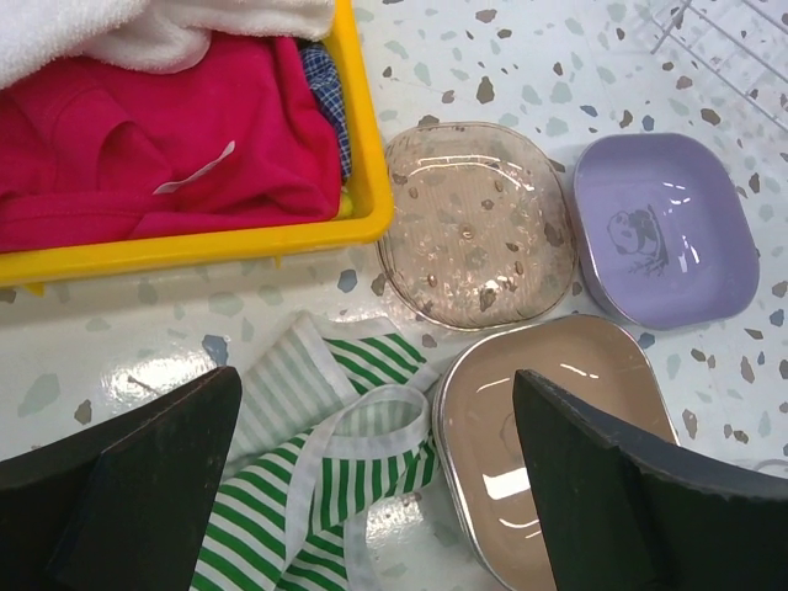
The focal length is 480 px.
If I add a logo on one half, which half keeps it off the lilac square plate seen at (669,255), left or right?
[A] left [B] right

[A]

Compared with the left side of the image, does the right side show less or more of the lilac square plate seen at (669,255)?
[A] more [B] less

[A]

